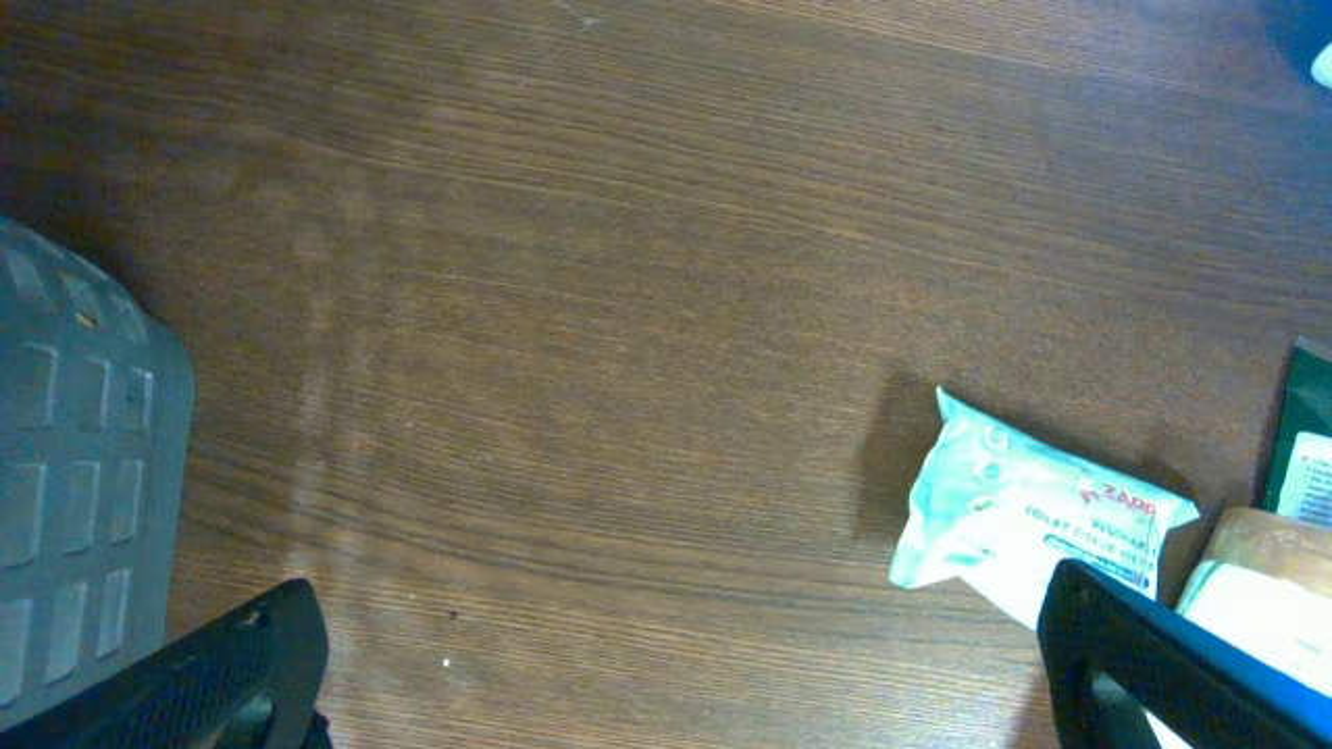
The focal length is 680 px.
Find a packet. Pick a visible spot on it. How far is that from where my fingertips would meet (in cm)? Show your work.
Where the fingertips would meet: pixel (659, 615), depth ≈ 9.5 cm
Packet: pixel (1020, 506), depth ≈ 26.2 cm
Forward = object depth - fingertip depth = 26.2 - 9.5 = 16.7 cm
Right of the fingertips ≈ 13.9 cm
Down from the fingertips ≈ 1.7 cm
Distance = sqrt(forward^2 + right^2 + down^2) = sqrt(16.7^2 + 13.9^2 + 1.7^2) = 21.8 cm
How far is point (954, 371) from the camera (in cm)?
30.2
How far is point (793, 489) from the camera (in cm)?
29.2
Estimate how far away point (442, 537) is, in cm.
28.1
